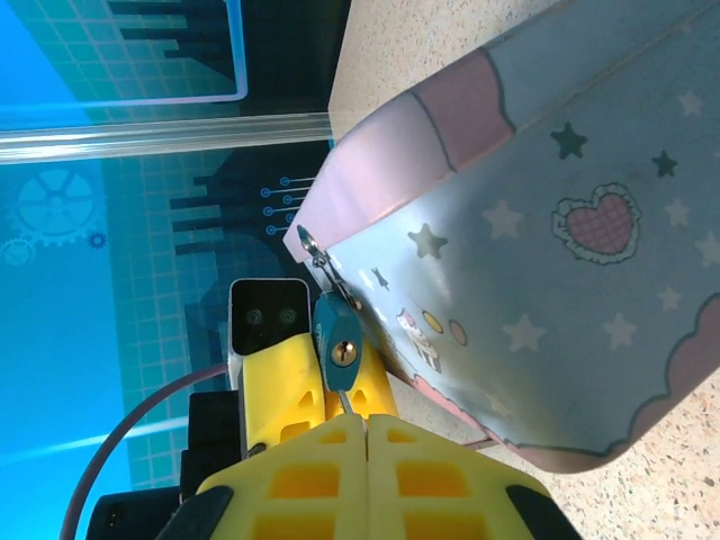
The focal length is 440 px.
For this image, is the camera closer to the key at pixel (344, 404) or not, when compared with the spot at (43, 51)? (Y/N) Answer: Y
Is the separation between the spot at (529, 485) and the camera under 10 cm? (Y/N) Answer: Y
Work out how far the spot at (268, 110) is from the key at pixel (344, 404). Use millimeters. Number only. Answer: 763
